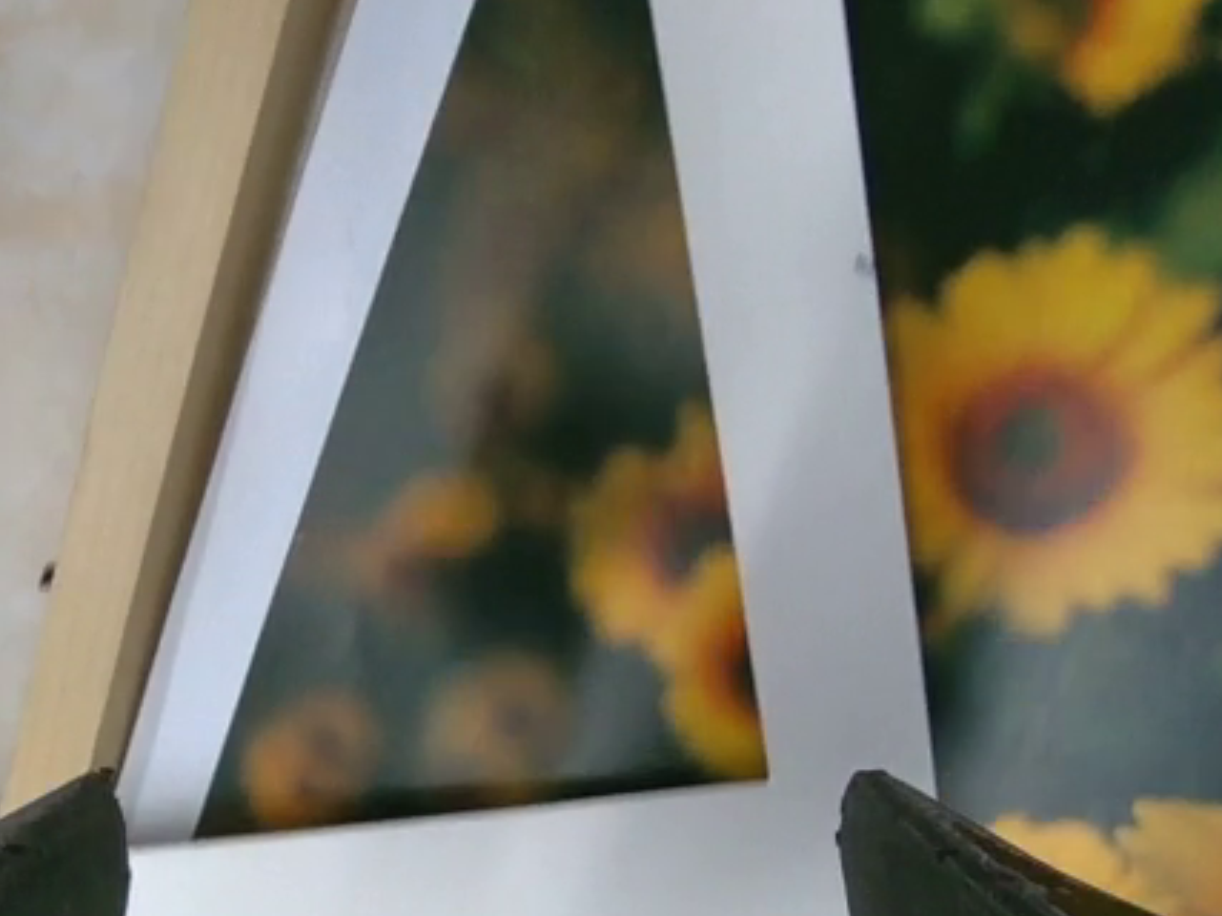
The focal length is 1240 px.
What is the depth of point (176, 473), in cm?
20.4
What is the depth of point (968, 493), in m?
0.18
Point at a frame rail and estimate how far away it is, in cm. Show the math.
Position in the image: (176, 359)
Endpoints: (106, 349), (233, 384)
Size in the image = sqrt((233 - 106)^2 + (384 - 349)^2) = 132 px
True size: about 2.0 cm
Depth = focal length * true size / size in the image = 1240 * 2.0 / 132 = 18.8 cm
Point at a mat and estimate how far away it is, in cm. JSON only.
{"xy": [519, 639], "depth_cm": 20.7}
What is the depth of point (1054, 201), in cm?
17.1
